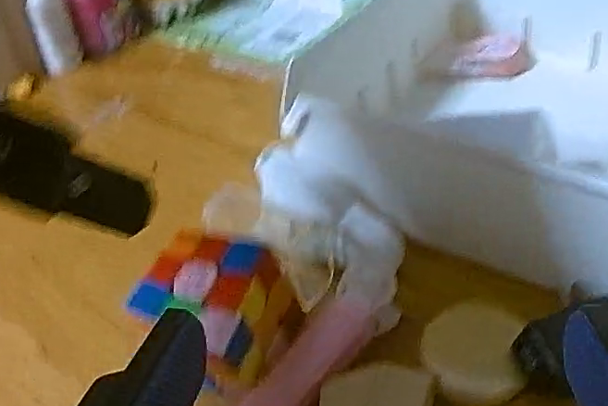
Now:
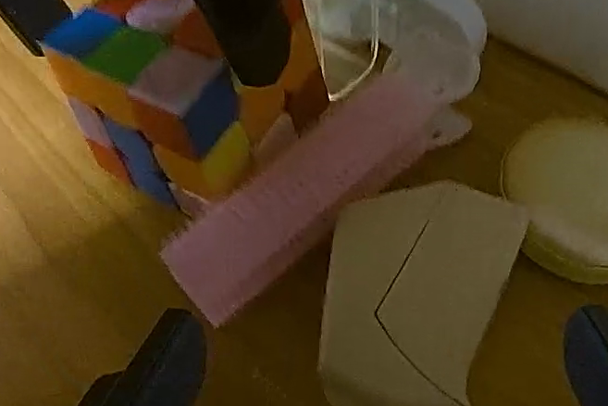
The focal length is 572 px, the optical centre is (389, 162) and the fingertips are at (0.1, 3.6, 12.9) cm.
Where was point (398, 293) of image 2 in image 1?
out of view
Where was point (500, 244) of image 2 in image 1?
[418, 394]
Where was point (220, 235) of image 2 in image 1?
out of view
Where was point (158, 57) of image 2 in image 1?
[205, 318]
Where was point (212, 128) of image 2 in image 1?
[240, 351]
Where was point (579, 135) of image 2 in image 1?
[468, 313]
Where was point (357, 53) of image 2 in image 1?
[320, 271]
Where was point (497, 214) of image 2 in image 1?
[414, 377]
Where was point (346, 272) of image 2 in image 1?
out of view
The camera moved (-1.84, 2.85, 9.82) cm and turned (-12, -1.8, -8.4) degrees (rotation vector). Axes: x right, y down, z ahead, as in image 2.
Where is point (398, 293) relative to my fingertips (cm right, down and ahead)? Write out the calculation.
Match in image 1: out of view, so can't triangulate
Depth: about 12.0 cm
Right of the camera = (x - centre x) * depth / focal length = (398 - 389) * 12.0 / 572 = 0.2 cm
Down from the camera = (y - centre y) * depth / focal length = (293 - 162) * 12.0 / 572 = 2.7 cm
From the fingertips = (right, down, depth) - fingertips = (0.2, 2.7, 12.0) - (0.1, 3.6, 12.9) = (0.1, -0.9, -0.9) cm
Would the fingertips close on that exact spot? maybe
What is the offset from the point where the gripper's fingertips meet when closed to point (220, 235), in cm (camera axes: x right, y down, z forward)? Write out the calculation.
Match in image 1: out of view, so can't triangulate
Depth: about 13.6 cm
Right of the camera: about -4.2 cm
Down from the camera: about 1.8 cm
From the fingertips = (right, down, depth) - fingertips = (-4.2, 1.8, 13.6) - (0.1, 3.6, 12.9) = (-4.3, -1.8, 0.7) cm
Would the fingertips close on that exact spot? maybe
